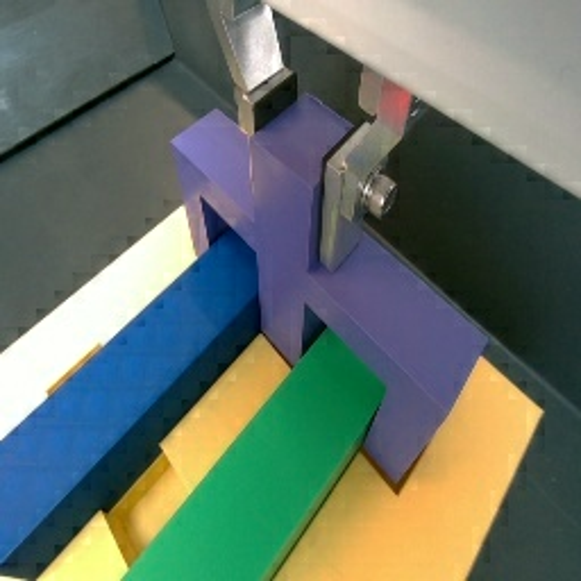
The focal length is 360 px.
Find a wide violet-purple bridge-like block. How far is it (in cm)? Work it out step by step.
Location: (264, 187)
Edge pixels: (213, 113), (450, 406)
Size in pixels = sqrt((450 - 213)^2 + (406 - 113)^2) = 377 px
Actual size ≈ 15.5 cm
Distance = focal length * actual size / size in pixels = 360 * 15.5 / 377 = 14.8 cm
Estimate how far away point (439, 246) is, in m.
0.275
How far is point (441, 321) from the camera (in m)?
0.134
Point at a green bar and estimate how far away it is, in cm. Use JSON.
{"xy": [246, 516], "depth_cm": 13.8}
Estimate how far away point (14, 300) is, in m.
0.282
